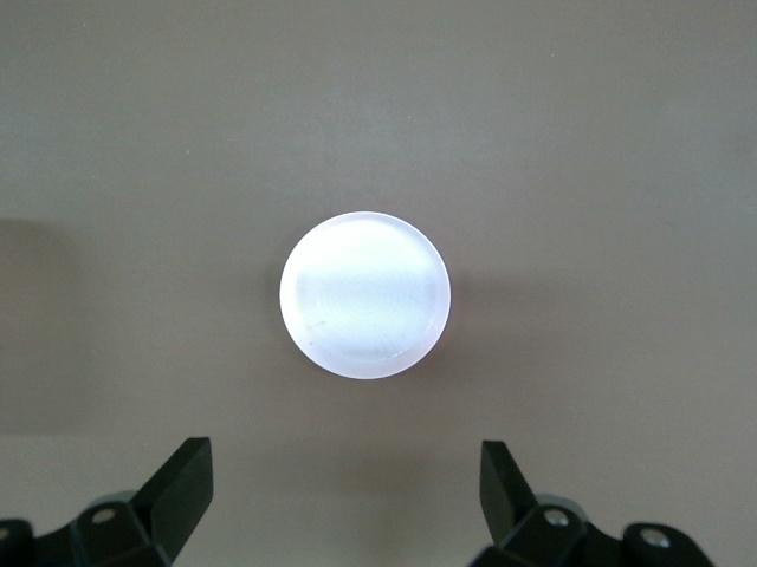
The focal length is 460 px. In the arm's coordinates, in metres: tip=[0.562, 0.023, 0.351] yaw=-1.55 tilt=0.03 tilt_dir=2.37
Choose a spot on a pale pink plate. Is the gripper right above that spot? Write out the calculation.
Pale pink plate: pixel (363, 293)
Going straight down, the gripper lands at: (376, 295)
Error right in the image ≈ -0.014 m
Error up in the image ≈ 0.002 m
Image right, in the arm's axes = (cos(yaw), sin(yaw)) = (cos(-1.55), sin(-1.55)) = (0.021, -1.000)
Image up, in the arm's axes = (-sin(yaw), cos(yaw)) = (1.000, 0.021)
Move = error right × image right + error up × image up = -0.014 × (0.021, -1.000) + 0.002 × (1.000, 0.021) = (0.002, 0.014) m
Target = tip + move = (0.562, 0.023) + (0.002, 0.014) = (0.564, 0.037) m
Length of the move = √(0.002² + 0.014²) = 0.014 m
Lined up (within 0.02 m)? 0.014 < 0.02, so yes
